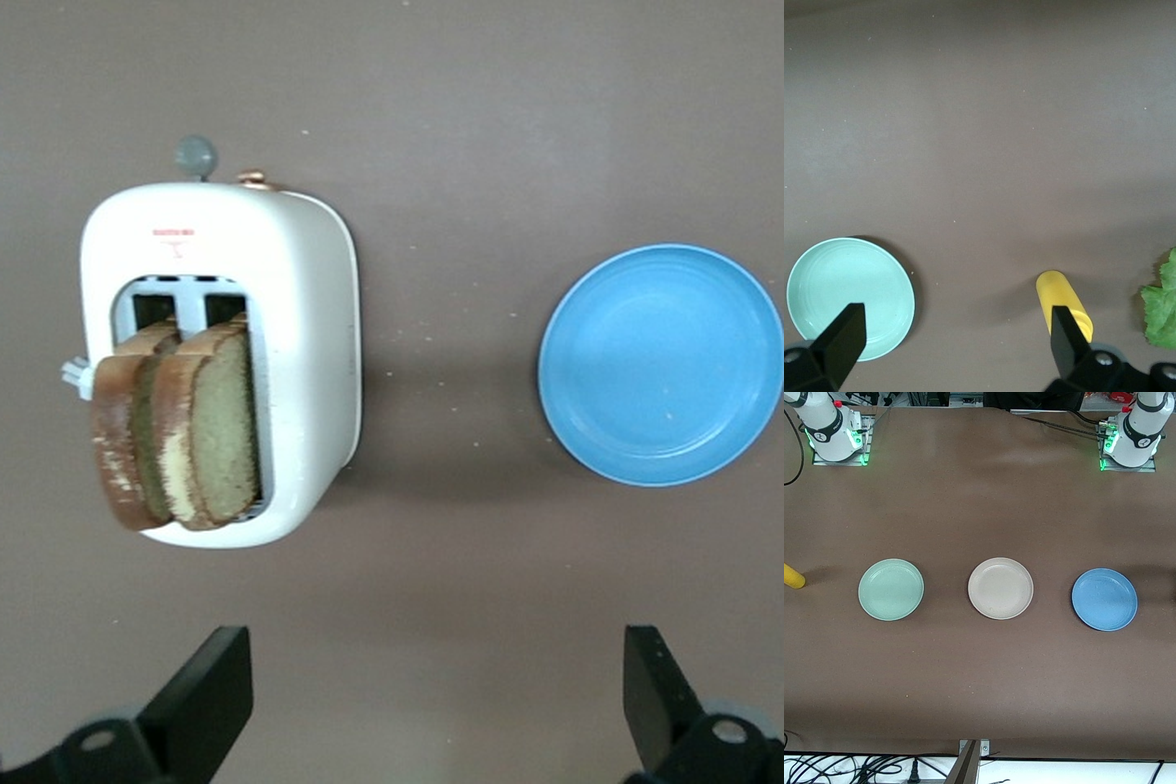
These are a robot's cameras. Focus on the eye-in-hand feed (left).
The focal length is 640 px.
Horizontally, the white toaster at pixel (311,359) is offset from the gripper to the left.
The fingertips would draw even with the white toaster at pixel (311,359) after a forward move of 8.7 in.
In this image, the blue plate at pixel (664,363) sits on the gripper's right.
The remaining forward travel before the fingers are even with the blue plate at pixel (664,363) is 14.5 in.
